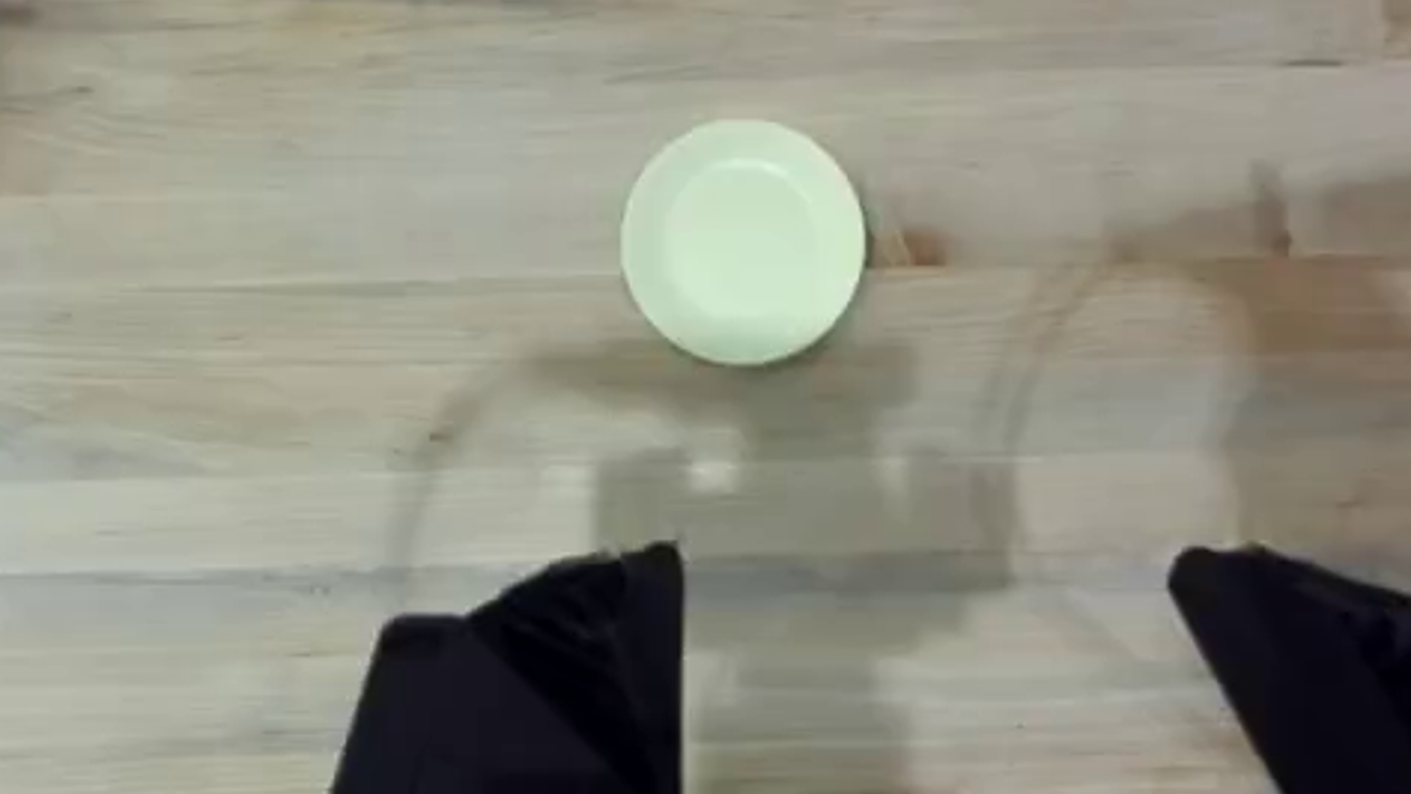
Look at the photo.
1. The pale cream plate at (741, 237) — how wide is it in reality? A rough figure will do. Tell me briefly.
The span of the pale cream plate at (741, 237) from edge to edge is 12 centimeters.
